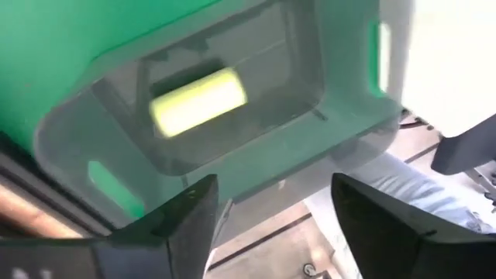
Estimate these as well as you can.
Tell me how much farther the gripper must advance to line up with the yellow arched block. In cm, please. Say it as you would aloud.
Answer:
Seven centimetres
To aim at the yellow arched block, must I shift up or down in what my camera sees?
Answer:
Up
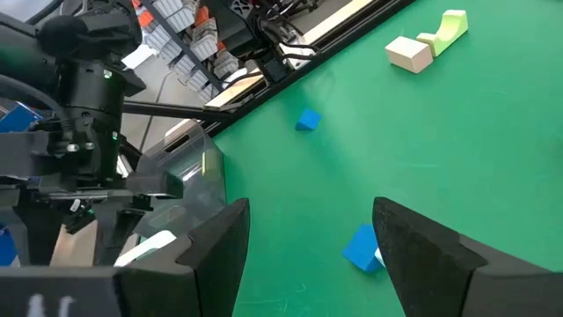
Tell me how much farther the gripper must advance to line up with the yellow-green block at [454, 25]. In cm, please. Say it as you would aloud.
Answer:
Thirty-three centimetres
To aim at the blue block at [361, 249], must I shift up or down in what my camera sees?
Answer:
Down
